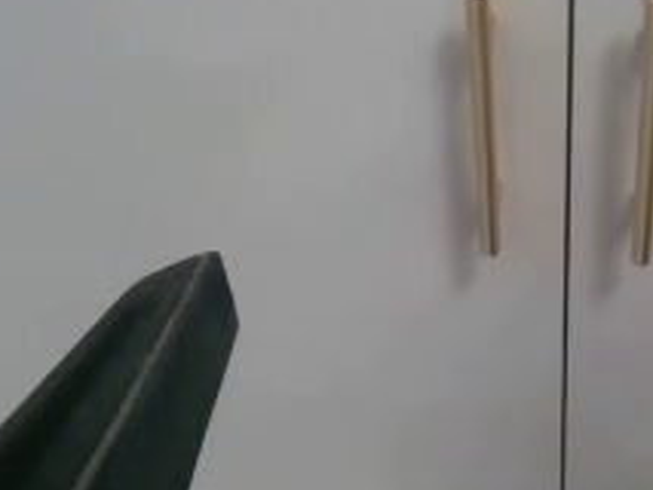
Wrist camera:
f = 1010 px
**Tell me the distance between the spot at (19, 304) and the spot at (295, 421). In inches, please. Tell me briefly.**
Roughly 7.2 in.

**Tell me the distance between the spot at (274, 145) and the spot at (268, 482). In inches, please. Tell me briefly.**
Roughly 10.9 in.

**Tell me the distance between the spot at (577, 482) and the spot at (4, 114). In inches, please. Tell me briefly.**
Roughly 16.2 in.

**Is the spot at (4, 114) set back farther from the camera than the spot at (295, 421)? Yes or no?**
No.

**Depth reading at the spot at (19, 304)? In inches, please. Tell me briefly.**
Estimated at 25.9 in.

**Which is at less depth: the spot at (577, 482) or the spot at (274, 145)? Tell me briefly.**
Going with the spot at (274, 145).

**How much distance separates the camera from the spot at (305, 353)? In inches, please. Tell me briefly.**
I'd estimate 24.7 in.

